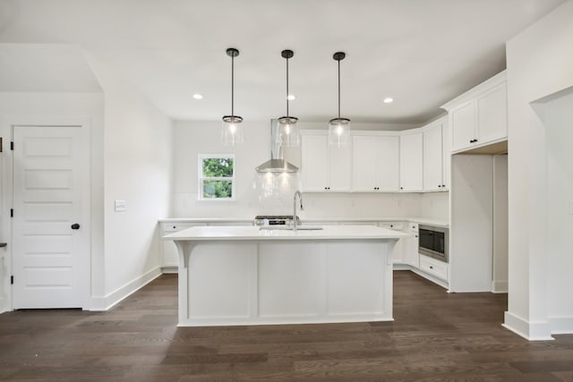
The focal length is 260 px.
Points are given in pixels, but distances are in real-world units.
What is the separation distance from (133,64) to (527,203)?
4.16 m

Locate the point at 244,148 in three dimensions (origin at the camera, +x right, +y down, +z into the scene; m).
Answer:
(-0.81, -0.82, 5.00)

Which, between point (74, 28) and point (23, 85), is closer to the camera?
point (74, 28)

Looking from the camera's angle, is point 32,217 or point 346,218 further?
point 346,218

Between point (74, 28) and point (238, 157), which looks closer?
point (74, 28)

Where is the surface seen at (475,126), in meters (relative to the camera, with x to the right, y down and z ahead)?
(2.25, -0.77, 3.04)

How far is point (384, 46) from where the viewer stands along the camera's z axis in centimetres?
248

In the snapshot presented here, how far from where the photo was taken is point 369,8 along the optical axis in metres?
1.99

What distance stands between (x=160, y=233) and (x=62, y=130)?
203 centimetres

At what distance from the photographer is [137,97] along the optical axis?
3.53 meters

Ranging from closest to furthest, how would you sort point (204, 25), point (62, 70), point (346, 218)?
1. point (204, 25)
2. point (62, 70)
3. point (346, 218)

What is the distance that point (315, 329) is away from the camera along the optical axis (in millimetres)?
2451

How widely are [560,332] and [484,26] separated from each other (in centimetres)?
282

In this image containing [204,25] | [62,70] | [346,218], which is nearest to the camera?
[204,25]

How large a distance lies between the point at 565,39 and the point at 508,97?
56cm

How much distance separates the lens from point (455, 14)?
205 centimetres

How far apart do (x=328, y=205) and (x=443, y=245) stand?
2.04 m

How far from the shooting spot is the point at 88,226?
286 cm

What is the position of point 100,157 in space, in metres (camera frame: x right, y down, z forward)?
(-2.08, -0.37, 2.87)

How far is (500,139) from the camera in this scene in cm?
271

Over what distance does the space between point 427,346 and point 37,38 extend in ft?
14.7

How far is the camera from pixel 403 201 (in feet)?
16.4

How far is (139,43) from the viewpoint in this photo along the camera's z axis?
96.5 inches
